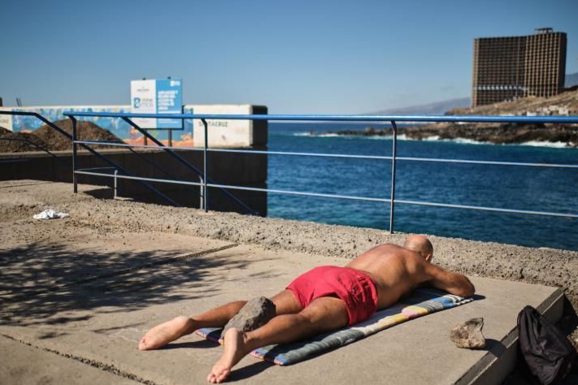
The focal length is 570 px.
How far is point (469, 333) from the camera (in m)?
3.143
